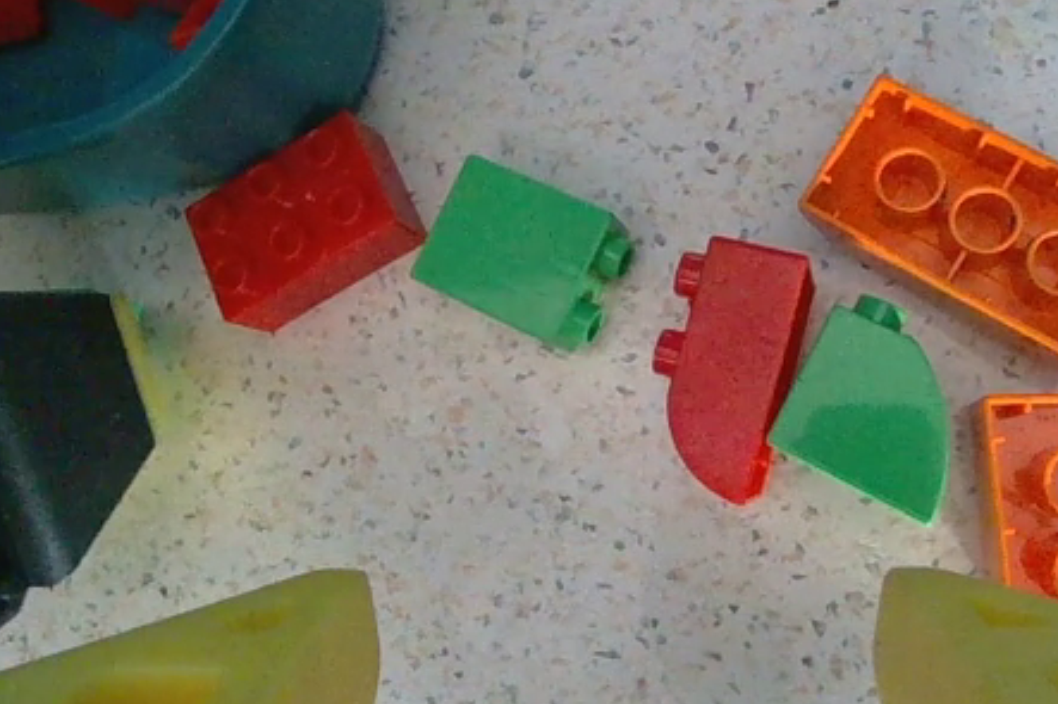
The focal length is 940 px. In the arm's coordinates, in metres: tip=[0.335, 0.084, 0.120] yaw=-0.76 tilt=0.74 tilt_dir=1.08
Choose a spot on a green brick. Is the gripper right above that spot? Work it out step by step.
Green brick: pixel (529, 254)
Going straight down, the gripper lands at: (744, 556)
Gap right in the picture ~ -0.042 m
Gap up in the picture ~ 0.063 m
Picture right, in the arm's axes = (cos(yaw), sin(yaw)) = (cos(-0.76), sin(-0.76)) = (0.725, -0.689)
Picture up, in the arm's axes = (-sin(yaw), cos(yaw)) = (0.689, 0.725)
Move = gap right * picture right + gap up * picture up = -0.042 * (0.725, -0.689) + 0.063 * (0.689, 0.725) = (0.013, 0.075) m
Target = tip + move = (0.335, 0.084) + (0.013, 0.075) = (0.348, 0.159) m
Length of the move = sqrt(0.013**2 + 0.075**2) = 0.076 m
Lined up (within 0.02 m)? 0.076 >= 0.02, so no
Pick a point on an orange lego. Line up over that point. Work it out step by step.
Orange lego: pixel (1023, 237)
Going straight down, the gripper lands at: (744, 556)
Gap right in the picture ~ 0.058 m
Gap up in the picture ~ 0.059 m
Picture right, in the arm's axes = (cos(yaw), sin(yaw)) = (cos(-0.76), sin(-0.76)) = (0.725, -0.689)
Picture up, in the arm's axes = (-sin(yaw), cos(yaw)) = (0.689, 0.725)
Move = gap right * picture right + gap up * picture up = 0.058 * (0.725, -0.689) + 0.059 * (0.689, 0.725) = (0.083, 0.003) m
Target = tip + move = (0.335, 0.084) + (0.083, 0.003) = (0.418, 0.087) m
Length of the move = sqrt(0.083**2 + 0.003**2) = 0.083 m
Lined up already (within 0.02 m)? 0.083 >= 0.02, so no
